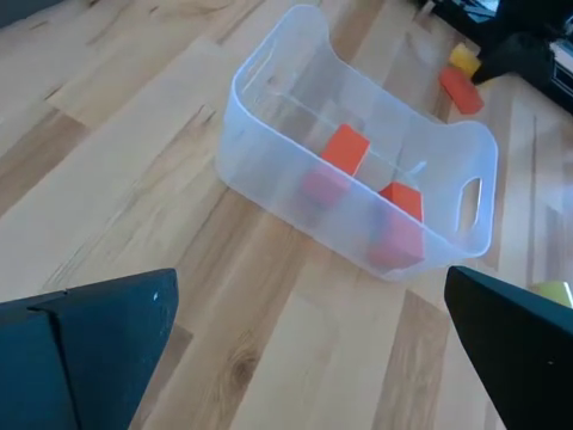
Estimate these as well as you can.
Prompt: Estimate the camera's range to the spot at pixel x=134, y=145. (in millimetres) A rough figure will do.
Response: Approximately 275 mm.

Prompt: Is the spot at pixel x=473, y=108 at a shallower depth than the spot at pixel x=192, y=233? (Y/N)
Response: N.

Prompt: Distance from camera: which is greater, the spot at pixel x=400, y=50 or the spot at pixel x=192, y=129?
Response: The spot at pixel x=400, y=50.

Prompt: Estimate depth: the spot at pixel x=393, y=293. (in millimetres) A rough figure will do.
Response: Approximately 309 mm.

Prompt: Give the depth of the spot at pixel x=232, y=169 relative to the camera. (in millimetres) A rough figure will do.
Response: Approximately 274 mm.

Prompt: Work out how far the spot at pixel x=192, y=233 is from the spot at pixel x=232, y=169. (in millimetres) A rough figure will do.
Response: Approximately 53 mm.

